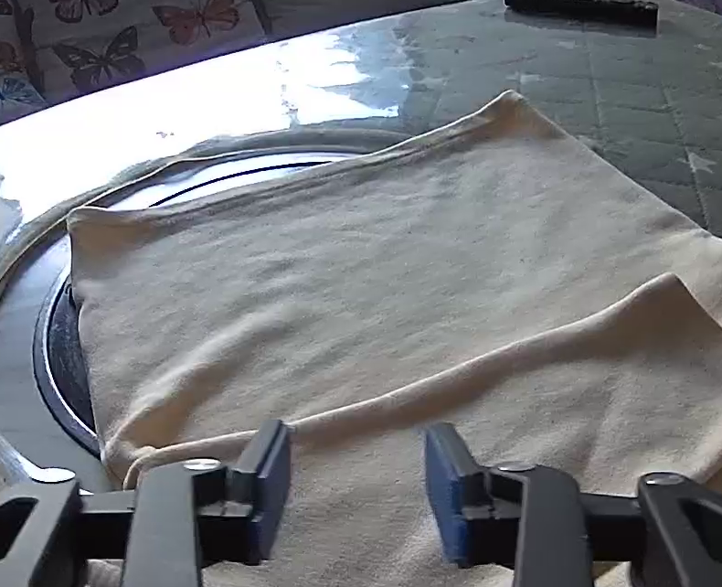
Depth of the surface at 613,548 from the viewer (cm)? 9.2 cm
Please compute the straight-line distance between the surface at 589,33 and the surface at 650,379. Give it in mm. 464 mm
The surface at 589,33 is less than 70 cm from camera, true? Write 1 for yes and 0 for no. 1
